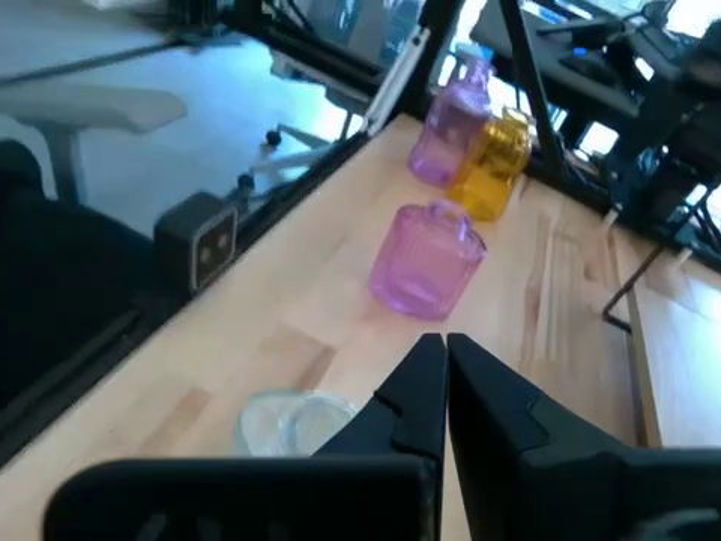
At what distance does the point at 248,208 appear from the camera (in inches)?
15.03

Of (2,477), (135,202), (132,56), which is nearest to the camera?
(2,477)

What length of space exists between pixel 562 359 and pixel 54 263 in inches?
17.92

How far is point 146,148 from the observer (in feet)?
6.101

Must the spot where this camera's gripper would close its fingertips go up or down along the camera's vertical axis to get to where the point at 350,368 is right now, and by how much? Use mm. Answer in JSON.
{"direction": "down", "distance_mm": 44}

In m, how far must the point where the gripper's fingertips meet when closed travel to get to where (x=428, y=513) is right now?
0.073

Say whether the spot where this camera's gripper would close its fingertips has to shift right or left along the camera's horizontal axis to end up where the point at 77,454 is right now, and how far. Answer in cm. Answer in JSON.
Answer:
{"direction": "left", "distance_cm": 14.8}

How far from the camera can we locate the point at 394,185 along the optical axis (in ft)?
1.682

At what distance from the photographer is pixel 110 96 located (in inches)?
24.60

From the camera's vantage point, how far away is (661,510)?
0.110 ft

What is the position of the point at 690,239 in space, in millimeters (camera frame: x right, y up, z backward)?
(429, 40, -598)

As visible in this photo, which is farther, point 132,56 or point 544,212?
point 132,56

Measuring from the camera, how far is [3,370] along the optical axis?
40.9 centimetres

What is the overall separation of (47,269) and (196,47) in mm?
2635

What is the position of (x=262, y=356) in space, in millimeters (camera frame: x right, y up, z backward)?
(-59, -52, -301)

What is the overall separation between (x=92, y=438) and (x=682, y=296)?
579mm

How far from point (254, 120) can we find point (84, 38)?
3.268ft

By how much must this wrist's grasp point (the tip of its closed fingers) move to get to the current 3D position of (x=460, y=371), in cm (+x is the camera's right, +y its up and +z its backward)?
(-0.2, 0.1, 2.4)

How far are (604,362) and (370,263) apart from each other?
0.706 feet

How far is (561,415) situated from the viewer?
6.5 centimetres

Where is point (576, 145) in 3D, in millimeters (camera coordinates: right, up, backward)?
(335, 195, -732)

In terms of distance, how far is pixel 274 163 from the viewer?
2.064 meters

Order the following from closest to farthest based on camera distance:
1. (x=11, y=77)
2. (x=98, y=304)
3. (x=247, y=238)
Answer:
(x=247, y=238)
(x=98, y=304)
(x=11, y=77)

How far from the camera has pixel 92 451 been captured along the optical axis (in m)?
0.234

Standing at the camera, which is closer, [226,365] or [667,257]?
[226,365]

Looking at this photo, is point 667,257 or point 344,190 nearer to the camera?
point 344,190

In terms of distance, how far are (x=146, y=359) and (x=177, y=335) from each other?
0.023 m
